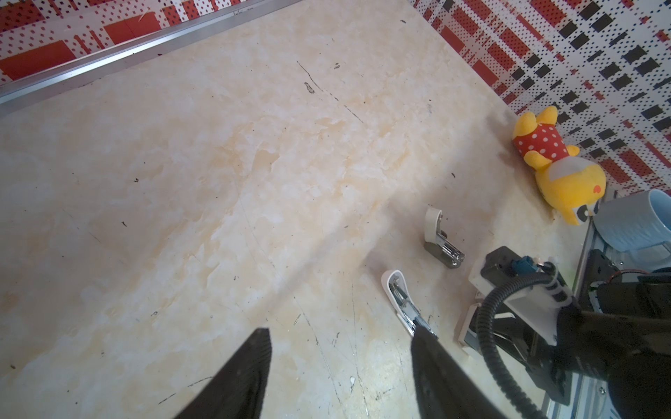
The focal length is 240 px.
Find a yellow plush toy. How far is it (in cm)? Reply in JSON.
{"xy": [569, 178], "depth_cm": 41.5}
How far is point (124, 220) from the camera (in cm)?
25.4
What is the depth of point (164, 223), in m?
0.26
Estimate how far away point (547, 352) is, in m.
0.23
